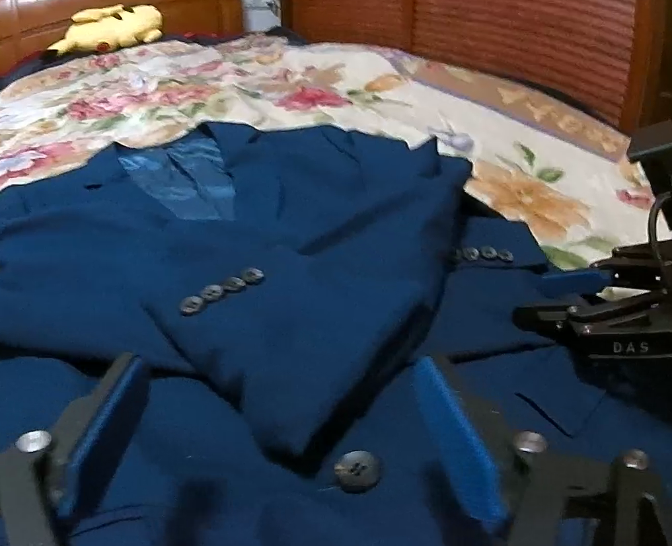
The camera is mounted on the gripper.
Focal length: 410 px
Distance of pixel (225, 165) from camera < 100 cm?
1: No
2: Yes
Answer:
2
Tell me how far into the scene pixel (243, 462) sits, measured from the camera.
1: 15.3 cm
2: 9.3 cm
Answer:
1
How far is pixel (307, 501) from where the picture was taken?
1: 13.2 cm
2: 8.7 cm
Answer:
1
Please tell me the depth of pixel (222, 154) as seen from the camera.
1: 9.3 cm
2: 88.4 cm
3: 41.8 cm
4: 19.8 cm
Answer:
3
